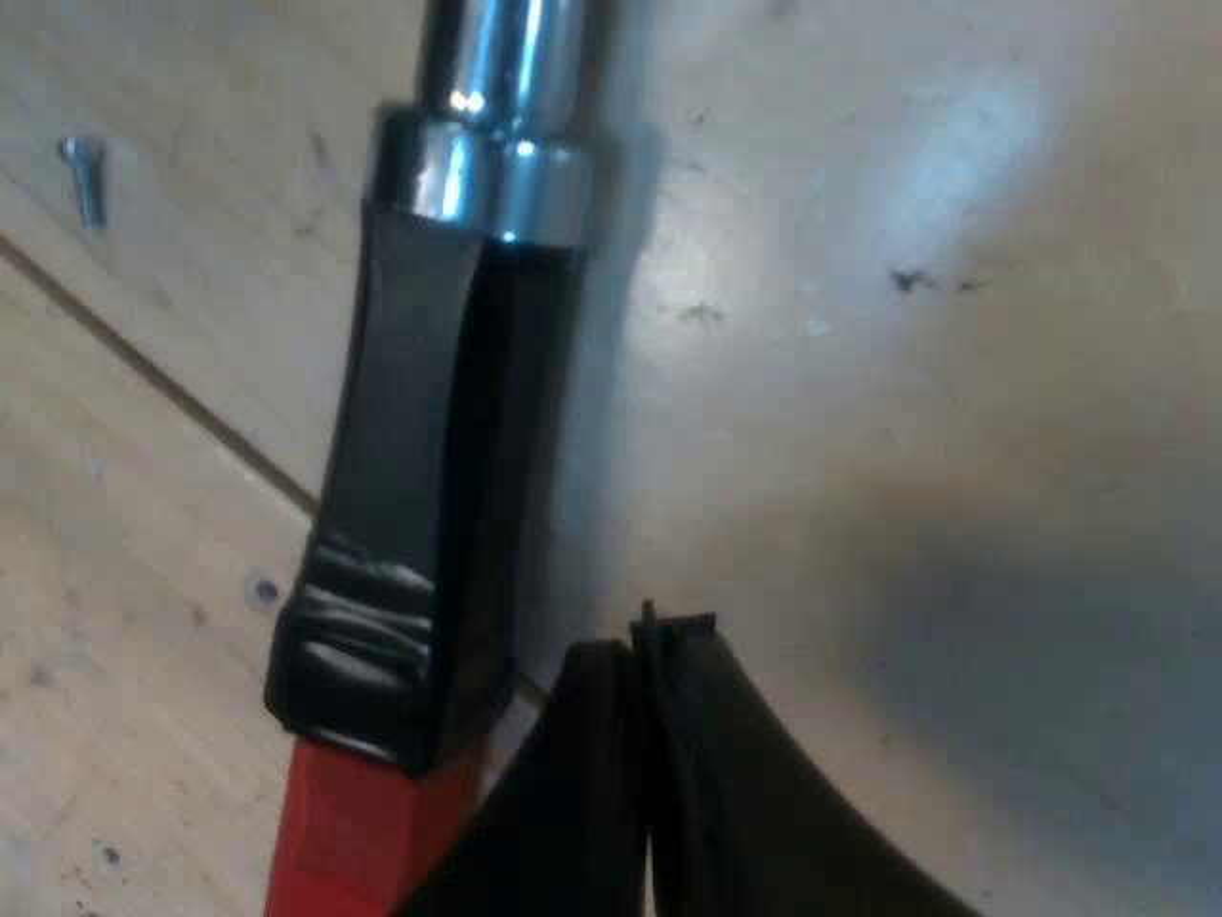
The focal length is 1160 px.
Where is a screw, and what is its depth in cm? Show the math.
Location: (79, 178)
Edges: (82, 136), (82, 218)
Apparent span = 218 - 136 = 82 px
Actual span ≈ 1.2 cm
Distance = focal length · actual span / apparent span = 1160 · 1.2 / 82 = 17.0 cm
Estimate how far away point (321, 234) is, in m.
0.164
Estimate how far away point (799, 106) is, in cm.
13.8
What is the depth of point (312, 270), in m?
0.166
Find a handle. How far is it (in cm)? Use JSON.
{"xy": [430, 476], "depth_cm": 13.9}
